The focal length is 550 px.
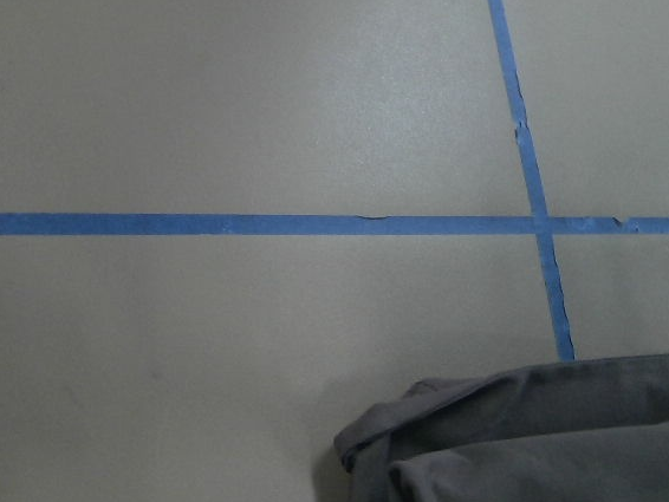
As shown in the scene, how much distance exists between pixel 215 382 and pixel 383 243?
0.343 feet

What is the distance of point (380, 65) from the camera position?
1.007 feet

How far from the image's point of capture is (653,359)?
0.291 meters

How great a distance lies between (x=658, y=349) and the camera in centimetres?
29.4

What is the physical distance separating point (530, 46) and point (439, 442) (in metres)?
0.242

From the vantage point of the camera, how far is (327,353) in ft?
0.831

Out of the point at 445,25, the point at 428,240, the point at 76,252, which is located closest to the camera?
the point at 76,252

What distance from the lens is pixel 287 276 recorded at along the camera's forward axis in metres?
0.260

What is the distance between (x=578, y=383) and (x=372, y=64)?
7.86 inches

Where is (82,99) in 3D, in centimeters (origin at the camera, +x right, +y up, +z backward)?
(-12.0, 7.2, -26.3)

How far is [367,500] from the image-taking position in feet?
0.709

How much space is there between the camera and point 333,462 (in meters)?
0.240

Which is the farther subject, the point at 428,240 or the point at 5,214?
the point at 428,240

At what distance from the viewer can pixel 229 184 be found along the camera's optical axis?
0.874 ft

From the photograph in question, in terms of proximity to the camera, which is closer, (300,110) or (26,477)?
(26,477)

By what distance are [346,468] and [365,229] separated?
0.370 feet

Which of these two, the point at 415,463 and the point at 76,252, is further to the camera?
the point at 76,252

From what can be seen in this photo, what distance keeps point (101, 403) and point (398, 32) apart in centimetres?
24.8

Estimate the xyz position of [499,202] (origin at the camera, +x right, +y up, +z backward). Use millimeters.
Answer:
(89, 26, -299)

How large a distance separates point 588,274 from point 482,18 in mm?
165

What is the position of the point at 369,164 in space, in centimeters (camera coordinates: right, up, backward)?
(1.8, 4.5, -28.7)

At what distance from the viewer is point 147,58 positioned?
0.277 m

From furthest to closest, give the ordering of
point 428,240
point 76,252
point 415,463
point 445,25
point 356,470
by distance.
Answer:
point 445,25 → point 428,240 → point 76,252 → point 356,470 → point 415,463
